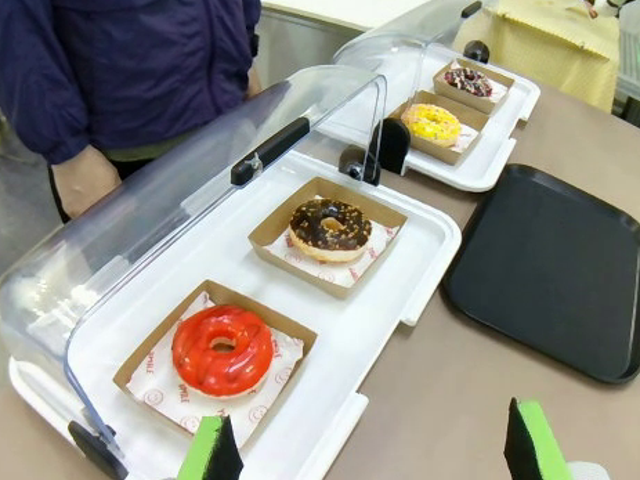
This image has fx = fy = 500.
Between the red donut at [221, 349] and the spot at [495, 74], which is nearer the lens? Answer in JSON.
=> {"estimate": "red donut at [221, 349]"}
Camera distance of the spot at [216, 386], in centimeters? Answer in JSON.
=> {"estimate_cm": 40.9}
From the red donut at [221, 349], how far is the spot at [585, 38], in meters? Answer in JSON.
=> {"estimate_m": 1.194}
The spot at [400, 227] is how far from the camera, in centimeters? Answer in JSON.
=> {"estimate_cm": 59.5}
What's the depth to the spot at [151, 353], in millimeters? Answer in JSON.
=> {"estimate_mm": 445}
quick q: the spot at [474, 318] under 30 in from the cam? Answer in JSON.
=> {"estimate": true}
